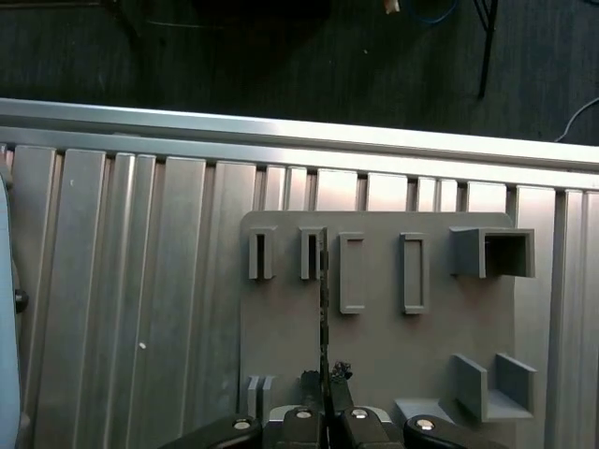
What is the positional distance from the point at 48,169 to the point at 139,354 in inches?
6.29

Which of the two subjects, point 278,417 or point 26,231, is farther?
point 26,231

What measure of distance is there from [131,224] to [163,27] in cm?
106.1

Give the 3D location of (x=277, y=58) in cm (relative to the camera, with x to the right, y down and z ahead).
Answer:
(-6.2, -51.4, 110.9)

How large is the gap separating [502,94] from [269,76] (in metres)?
0.711

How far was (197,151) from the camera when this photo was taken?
28.7 cm

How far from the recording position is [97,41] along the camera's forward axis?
3.644 feet

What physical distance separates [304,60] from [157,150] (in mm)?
945

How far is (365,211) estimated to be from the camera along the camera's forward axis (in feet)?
0.921

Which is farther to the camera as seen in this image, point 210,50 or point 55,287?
point 210,50

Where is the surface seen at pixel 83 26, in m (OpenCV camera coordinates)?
(-0.651, -0.617, 1.113)

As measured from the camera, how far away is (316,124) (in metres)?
0.290

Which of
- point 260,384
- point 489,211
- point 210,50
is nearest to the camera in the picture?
point 260,384

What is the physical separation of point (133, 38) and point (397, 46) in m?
0.799

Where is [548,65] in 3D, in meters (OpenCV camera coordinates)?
(0.776, -0.507, 1.136)

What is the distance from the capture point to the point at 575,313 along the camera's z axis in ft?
0.936

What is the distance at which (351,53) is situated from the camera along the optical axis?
1115mm

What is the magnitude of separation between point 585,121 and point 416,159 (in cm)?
118.7

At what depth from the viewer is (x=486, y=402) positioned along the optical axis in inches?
9.30

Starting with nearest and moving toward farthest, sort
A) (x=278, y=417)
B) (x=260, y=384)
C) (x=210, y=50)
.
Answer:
1. (x=278, y=417)
2. (x=260, y=384)
3. (x=210, y=50)

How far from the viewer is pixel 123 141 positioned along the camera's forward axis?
0.943 ft

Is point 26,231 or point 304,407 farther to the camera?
point 26,231

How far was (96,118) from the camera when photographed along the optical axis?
0.943 feet
